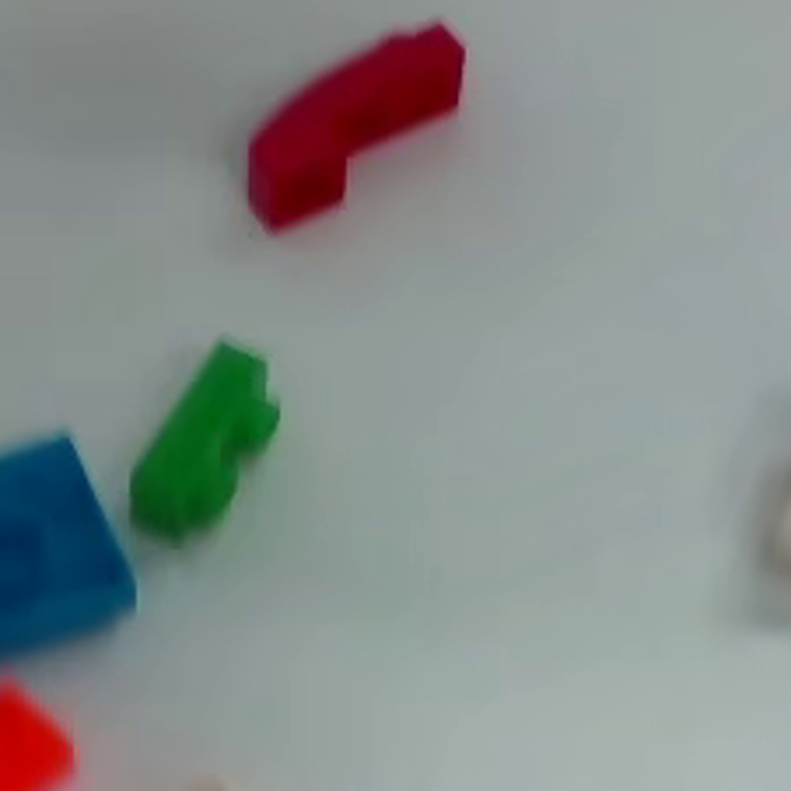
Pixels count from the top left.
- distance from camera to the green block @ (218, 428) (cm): 34.5
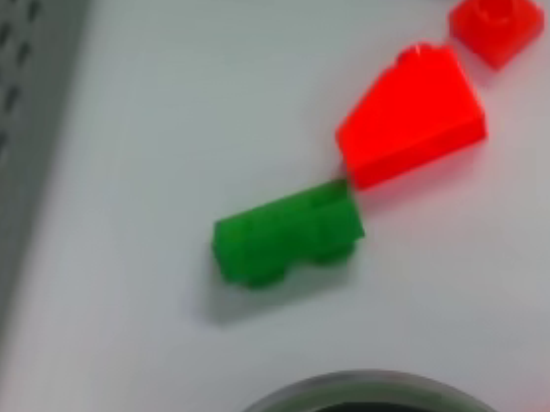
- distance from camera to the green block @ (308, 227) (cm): 25.1
